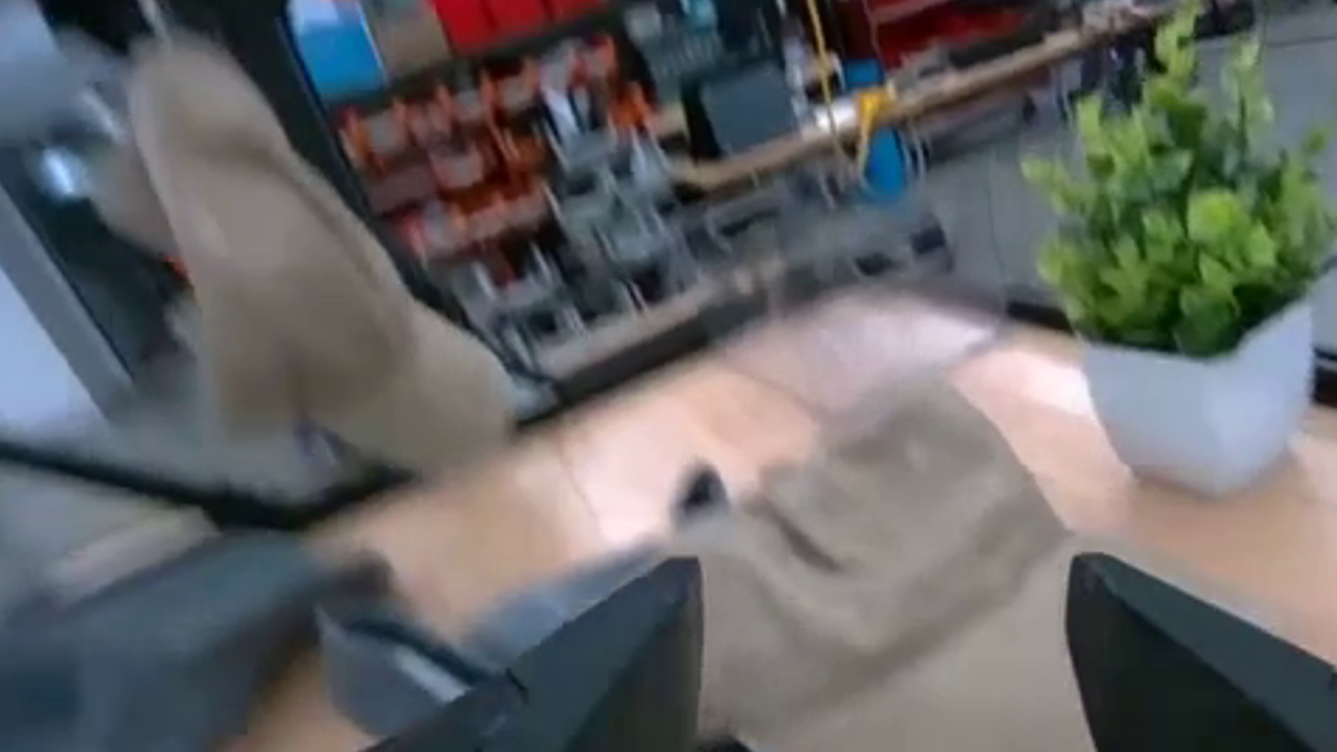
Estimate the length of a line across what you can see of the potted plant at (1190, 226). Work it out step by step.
Physical size ≈ 15.3 cm
Opposite edges: (1140, 103), (1282, 452)
Apparent size = √((1282 − 1140)² + (452 − 103)²) = 377 px
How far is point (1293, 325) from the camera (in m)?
0.342
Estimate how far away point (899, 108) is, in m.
2.498
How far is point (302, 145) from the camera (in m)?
0.605
